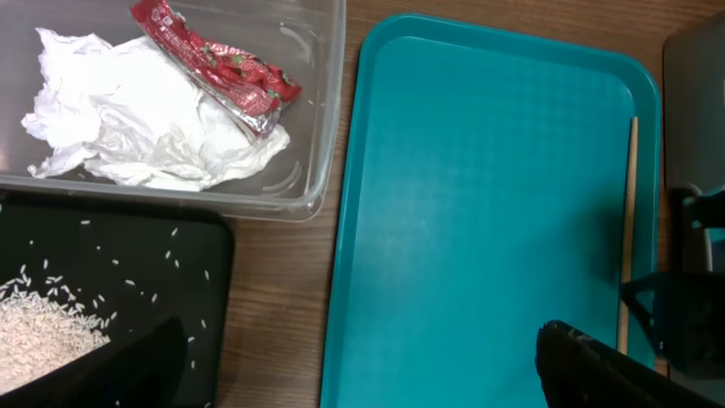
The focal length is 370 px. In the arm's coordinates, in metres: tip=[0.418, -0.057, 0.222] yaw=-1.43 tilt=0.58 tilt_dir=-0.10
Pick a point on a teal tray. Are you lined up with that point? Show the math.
Teal tray: at (479, 254)
Spot straight below the gripper: (320, 272)
Error right in the image ~ 0.145 m
Error up in the image ~ 0.017 m
Image right, in the arm's axes = (cos(yaw), sin(yaw)) = (cos(-1.43), sin(-1.43)) = (0.140, -0.990)
Image up, in the arm's axes = (-sin(yaw), cos(yaw)) = (0.990, 0.140)
Move = error right * image right + error up * image up = 0.145 * (0.140, -0.990) + 0.017 * (0.990, 0.140) = (0.037, -0.141) m
New position = tip + move = (0.418, -0.057) + (0.037, -0.141) = (0.455, -0.198) m
Length of the move = sqrt(0.037**2 + (-0.141)**2) = 0.146 m
Lined up (within 0.02 m)? 0.146 >= 0.02, so no
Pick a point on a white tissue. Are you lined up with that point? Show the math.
White tissue: at (127, 120)
Spot straight below the gripper: (320, 272)
Error right in the image ~ -0.150 m
Error up in the image ~ 0.116 m
Image right, in the arm's axes = (cos(yaw), sin(yaw)) = (cos(-1.43), sin(-1.43)) = (0.140, -0.990)
Image up, in the arm's axes = (-sin(yaw), cos(yaw)) = (0.990, 0.140)
Move = error right * image right + error up * image up = -0.150 * (0.140, -0.990) + 0.116 * (0.990, 0.140) = (0.094, 0.165) m
New position = tip + move = (0.418, -0.057) + (0.094, 0.165) = (0.512, 0.108) m
Length of the move = sqrt(0.094**2 + 0.165**2) = 0.190 m
Lined up (within 0.02 m)? 0.190 >= 0.02, so no
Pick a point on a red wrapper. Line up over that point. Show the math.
Red wrapper: at (245, 83)
Spot straight below the gripper: (320, 272)
Error right in the image ~ -0.064 m
Error up in the image ~ 0.148 m
Image right, in the arm's axes = (cos(yaw), sin(yaw)) = (cos(-1.43), sin(-1.43)) = (0.140, -0.990)
Image up, in the arm's axes = (-sin(yaw), cos(yaw)) = (0.990, 0.140)
Move = error right * image right + error up * image up = -0.064 * (0.140, -0.990) + 0.148 * (0.990, 0.140) = (0.138, 0.084) m
New position = tip + move = (0.418, -0.057) + (0.138, 0.084) = (0.556, 0.027) m
Length of the move = sqrt(0.138**2 + 0.084**2) = 0.162 m
Lined up already (within 0.02 m)? 0.162 >= 0.02, so no
